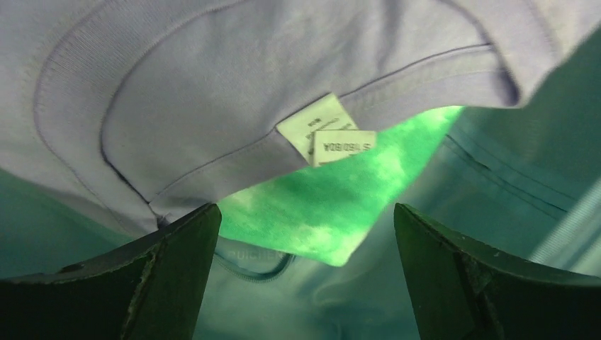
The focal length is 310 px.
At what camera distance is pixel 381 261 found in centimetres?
24.7

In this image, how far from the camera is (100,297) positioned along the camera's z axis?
2.51 inches

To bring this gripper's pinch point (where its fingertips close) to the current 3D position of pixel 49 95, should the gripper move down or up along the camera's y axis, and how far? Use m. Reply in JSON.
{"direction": "up", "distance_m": 0.043}

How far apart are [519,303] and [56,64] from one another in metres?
0.14

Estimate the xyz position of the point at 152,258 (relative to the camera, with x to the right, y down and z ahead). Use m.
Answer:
(-0.043, 0.024, 0.084)

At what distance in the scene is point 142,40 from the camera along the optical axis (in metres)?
0.10

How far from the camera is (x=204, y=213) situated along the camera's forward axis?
12.7 cm

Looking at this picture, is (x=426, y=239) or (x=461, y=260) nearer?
(x=461, y=260)

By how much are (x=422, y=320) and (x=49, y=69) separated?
0.15 metres

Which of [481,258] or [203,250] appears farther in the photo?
[203,250]

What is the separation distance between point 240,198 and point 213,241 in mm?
33

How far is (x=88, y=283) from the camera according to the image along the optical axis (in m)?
0.06

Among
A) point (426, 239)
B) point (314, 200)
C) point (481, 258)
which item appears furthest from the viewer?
point (314, 200)

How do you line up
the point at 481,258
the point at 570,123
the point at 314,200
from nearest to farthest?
1. the point at 481,258
2. the point at 314,200
3. the point at 570,123

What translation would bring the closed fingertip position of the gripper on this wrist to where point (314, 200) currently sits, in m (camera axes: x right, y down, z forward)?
(0.005, -0.002, 0.023)

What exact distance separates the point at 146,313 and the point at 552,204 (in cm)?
21.7

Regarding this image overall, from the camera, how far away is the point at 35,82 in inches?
3.73

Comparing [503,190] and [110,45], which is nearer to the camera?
[110,45]

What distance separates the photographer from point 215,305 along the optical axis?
0.690ft

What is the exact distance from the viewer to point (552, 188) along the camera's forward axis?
0.19 m

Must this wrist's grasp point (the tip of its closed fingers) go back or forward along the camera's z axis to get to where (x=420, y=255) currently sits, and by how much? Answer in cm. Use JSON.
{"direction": "back", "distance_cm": 3.5}

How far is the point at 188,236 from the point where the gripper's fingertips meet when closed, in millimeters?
58

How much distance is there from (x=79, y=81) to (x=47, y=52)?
10 millimetres

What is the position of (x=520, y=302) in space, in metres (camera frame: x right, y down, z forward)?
(0.044, 0.027, 0.061)

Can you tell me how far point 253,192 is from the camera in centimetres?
16.7

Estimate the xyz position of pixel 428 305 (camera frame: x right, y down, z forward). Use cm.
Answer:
(4.3, 4.8, 10.7)

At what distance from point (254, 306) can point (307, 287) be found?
0.04m
